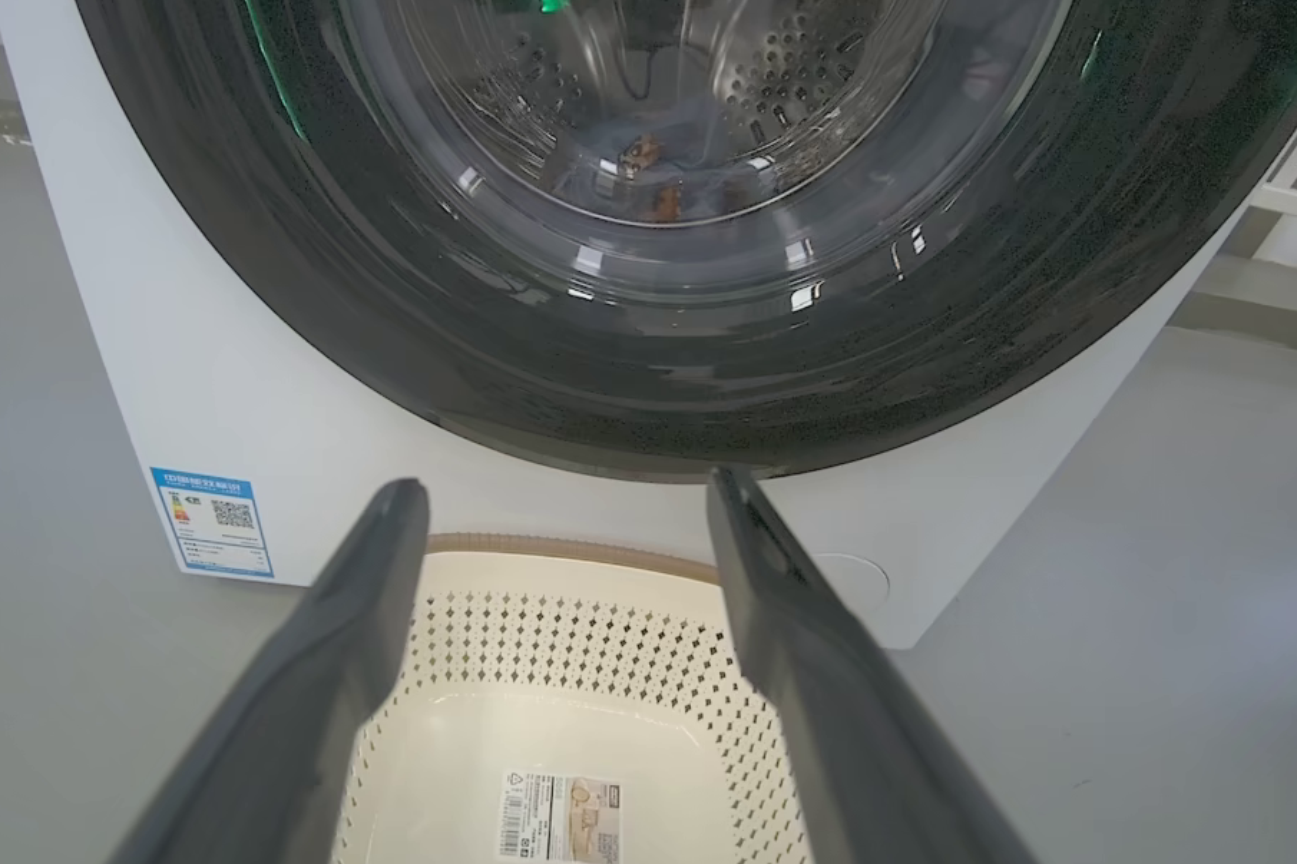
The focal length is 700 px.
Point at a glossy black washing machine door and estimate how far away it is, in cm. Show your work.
Location: (244, 227)
Opposite edges: (162, 174), (1260, 174)
Size in pixels = 1260 - 162 = 1098 px
True size ~ 45.6 cm
Distance = focal length * true size / size in pixels = 700 * 45.6 / 1098 = 29.1 cm
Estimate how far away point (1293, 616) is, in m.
0.682
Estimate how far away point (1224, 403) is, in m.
1.021
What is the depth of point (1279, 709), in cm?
58.3
